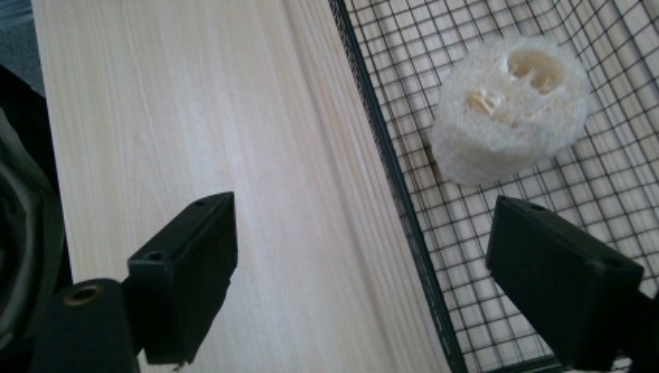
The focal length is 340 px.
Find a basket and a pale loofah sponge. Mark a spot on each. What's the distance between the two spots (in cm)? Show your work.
Basket: at (406, 36), depth: about 24.7 cm
Pale loofah sponge: at (512, 112), depth: about 14.7 cm
Difference across the image: about 8.1 cm
Depth difference = 24.7 - 14.7 = 10.0 cm
Straight-line distance = sqrt(difference across the image^2 + depth difference^2) = sqrt(8.1^2 + 10.0^2) = 12.9 cm
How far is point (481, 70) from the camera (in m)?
0.156
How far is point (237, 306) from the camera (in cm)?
23.1
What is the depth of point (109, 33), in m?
0.281
